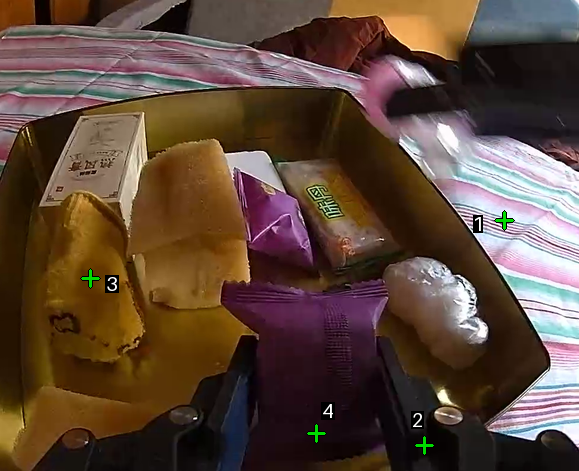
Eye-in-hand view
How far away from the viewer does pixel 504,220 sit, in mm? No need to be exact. Roughly 315 millimetres
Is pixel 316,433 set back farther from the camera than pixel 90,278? No
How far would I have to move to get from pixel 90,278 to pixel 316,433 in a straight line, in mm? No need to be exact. Roughly 114 millimetres
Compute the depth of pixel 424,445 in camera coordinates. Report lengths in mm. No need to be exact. Roughly 68 millimetres
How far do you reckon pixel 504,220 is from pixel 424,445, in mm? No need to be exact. Roughly 312 millimetres
